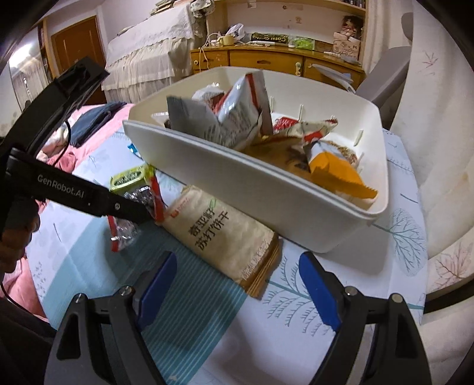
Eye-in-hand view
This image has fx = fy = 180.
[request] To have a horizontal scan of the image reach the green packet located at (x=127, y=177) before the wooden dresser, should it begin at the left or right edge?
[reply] left
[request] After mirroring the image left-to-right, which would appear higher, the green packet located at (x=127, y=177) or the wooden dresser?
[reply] the wooden dresser
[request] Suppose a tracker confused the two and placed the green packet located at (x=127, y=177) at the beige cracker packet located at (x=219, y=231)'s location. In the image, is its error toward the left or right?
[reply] right
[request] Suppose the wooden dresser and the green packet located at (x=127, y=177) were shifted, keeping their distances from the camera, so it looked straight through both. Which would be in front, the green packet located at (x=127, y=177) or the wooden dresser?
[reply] the green packet
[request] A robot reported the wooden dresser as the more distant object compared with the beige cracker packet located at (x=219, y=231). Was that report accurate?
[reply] yes
